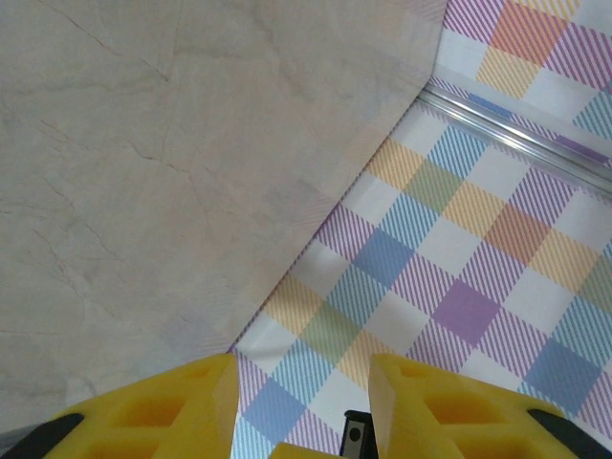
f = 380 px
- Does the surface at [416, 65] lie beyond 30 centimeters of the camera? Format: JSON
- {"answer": true}
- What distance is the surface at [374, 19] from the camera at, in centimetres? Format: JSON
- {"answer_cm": 40}
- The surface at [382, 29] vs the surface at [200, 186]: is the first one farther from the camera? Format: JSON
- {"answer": true}
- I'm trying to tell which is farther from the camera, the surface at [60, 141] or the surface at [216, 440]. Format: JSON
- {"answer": "surface at [60, 141]"}
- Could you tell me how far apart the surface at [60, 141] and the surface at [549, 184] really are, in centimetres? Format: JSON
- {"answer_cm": 79}
